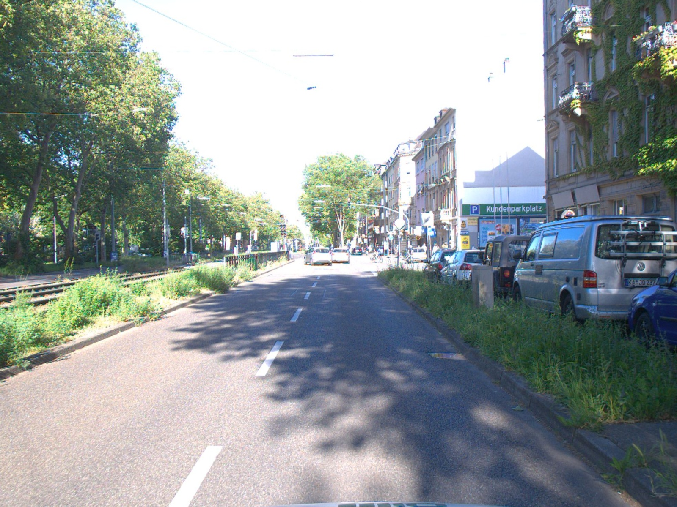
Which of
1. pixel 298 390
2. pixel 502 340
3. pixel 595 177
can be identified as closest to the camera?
pixel 298 390

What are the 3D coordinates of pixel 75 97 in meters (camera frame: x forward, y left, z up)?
(52.45, 19.98, 11.31)

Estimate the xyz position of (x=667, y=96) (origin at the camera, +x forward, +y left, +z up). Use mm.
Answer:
(24622, -12022, 5491)

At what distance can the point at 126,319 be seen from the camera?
12649mm

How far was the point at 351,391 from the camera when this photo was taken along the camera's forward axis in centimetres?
744

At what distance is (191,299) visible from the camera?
18.5 m

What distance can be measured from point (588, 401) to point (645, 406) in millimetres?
456

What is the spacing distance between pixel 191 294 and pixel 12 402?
12.9 m

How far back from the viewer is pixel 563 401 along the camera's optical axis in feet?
20.3

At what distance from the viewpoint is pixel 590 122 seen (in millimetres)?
31297

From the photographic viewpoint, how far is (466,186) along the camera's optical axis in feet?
212

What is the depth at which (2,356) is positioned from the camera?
26.3ft

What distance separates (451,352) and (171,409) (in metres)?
5.35

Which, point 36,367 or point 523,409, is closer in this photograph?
point 523,409

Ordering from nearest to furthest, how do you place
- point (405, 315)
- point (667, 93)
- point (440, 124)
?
point (405, 315) → point (667, 93) → point (440, 124)

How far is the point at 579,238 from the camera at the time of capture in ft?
39.1

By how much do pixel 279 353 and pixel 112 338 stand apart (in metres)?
3.14

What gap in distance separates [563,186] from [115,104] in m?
29.5

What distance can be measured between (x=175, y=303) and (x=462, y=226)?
50.1 metres

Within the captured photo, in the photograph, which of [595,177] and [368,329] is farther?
[595,177]

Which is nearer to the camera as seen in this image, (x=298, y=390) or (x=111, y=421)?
(x=111, y=421)

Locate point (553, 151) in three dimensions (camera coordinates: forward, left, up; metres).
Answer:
(37.70, -11.98, 5.42)

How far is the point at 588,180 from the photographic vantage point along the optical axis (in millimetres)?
32435
